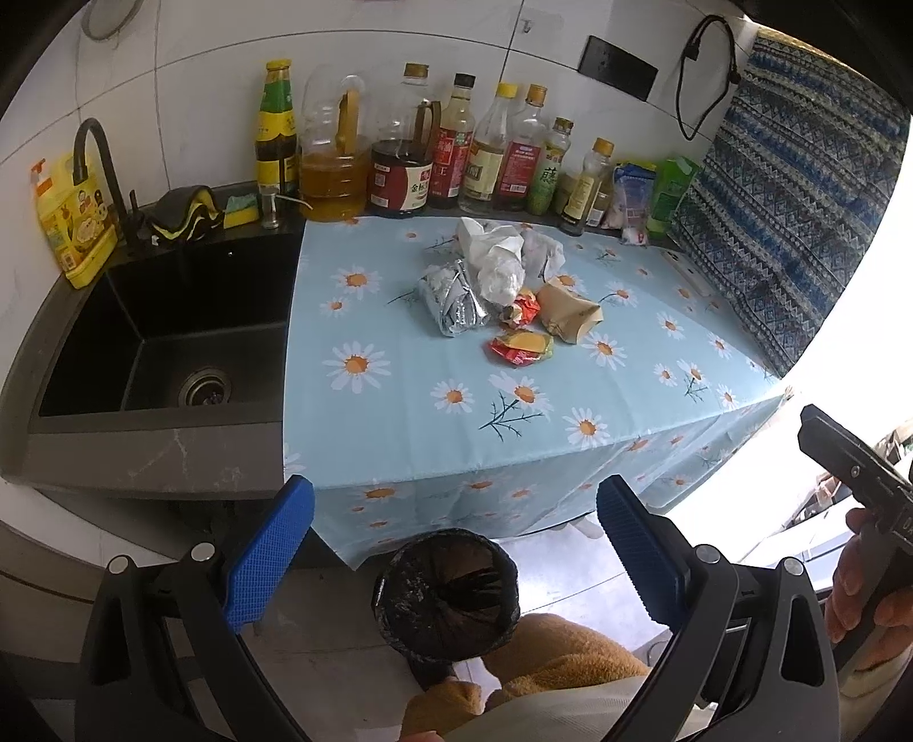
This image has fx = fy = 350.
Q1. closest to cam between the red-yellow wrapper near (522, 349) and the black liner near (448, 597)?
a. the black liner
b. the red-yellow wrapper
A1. b. the red-yellow wrapper

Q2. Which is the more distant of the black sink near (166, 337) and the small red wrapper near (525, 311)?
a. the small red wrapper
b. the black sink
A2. b. the black sink

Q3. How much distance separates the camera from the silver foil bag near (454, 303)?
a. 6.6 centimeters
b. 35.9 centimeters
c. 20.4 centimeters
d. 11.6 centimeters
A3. b. 35.9 centimeters

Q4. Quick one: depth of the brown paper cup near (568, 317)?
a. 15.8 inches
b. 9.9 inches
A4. a. 15.8 inches

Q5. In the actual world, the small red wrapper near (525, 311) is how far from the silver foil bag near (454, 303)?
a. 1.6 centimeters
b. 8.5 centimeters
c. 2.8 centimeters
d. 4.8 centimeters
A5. b. 8.5 centimeters

